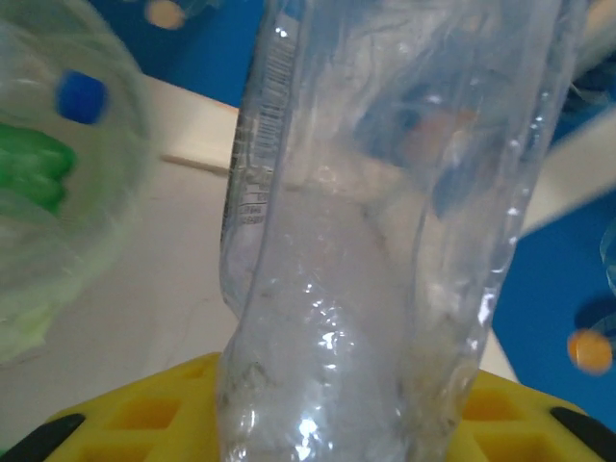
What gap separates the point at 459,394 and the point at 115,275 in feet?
1.55

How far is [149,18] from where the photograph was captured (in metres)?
0.43

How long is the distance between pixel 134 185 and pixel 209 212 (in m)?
0.42

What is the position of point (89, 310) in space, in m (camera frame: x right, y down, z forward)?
(-0.247, 0.090, 0.421)

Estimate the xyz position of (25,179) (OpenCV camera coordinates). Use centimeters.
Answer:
(-17.6, -3.2, 23.3)

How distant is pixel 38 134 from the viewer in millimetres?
241

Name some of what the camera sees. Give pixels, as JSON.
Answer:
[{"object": "clear crumpled plastic bottle", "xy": [366, 242]}]

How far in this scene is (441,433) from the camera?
0.198ft

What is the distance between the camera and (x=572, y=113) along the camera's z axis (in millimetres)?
680

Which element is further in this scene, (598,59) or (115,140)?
(598,59)

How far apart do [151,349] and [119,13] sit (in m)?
0.38

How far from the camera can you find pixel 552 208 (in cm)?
68.8

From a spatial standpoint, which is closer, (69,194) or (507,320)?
(69,194)

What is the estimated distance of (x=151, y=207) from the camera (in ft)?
1.80

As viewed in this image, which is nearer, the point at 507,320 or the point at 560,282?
the point at 560,282

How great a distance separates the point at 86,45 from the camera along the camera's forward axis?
0.25m

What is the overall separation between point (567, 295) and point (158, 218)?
2.269 ft

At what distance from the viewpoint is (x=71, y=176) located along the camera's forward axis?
0.25 m
